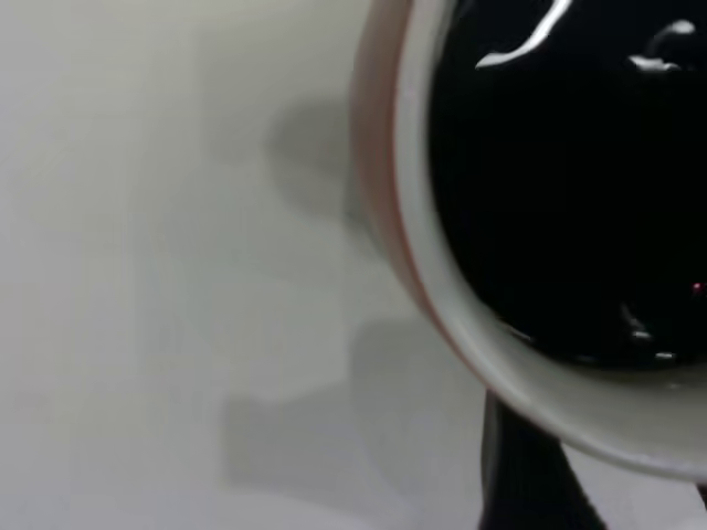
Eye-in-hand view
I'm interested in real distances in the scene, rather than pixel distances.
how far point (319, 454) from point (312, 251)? The real-world distance between point (319, 454) and point (312, 251) is approximately 5.9 cm.
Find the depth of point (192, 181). The camera sees point (192, 181) at a depth of 17.9 cm.
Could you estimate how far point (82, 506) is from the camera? The camera depth at point (82, 506) is 19.9 cm.
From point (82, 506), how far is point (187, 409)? The actual distance between point (82, 506) and point (187, 409) is close to 4.4 cm.
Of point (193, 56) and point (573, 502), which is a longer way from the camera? Comparing point (573, 502) and point (193, 56), the more distant object is point (193, 56).
